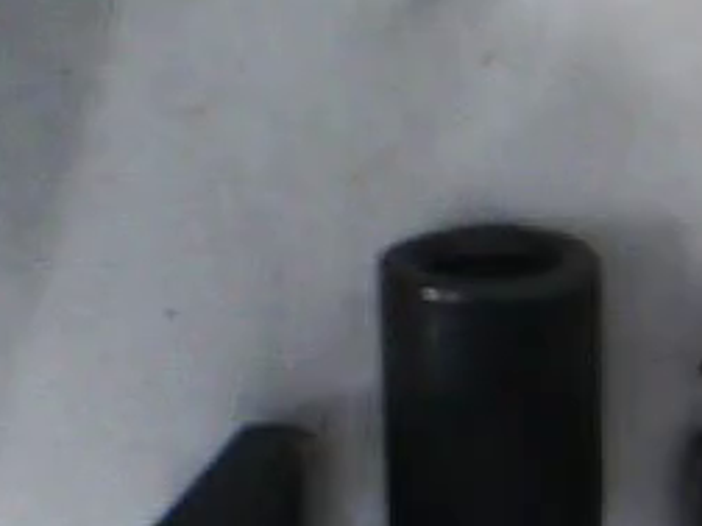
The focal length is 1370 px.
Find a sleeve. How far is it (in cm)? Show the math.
Pixel: (494, 457)
Endpoints: (384, 462), (599, 459)
Size in the image = sqrt((599 - 384)^2 + (462 - 459)^2) = 215 px
Physical size ≈ 1.8 cm
Depth = focal length * physical size / size in the image = 1370 * 1.8 / 215 = 11.5 cm
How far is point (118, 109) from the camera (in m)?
0.116
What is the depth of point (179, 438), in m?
0.123
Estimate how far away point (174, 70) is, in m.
0.115
